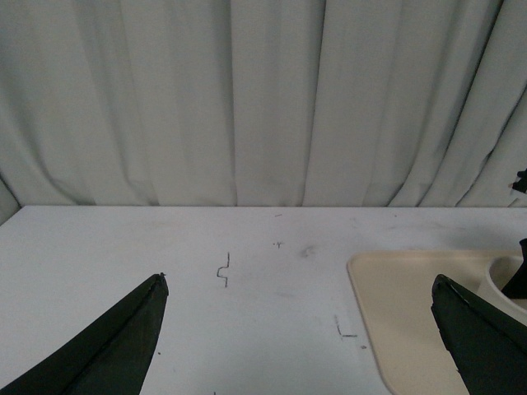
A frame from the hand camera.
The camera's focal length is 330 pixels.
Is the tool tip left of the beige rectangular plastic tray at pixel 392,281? yes
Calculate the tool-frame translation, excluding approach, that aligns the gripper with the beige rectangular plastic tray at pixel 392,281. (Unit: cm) 16.8 to the right and 24.8 down
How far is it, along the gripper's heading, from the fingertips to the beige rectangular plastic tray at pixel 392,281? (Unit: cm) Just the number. 25.5
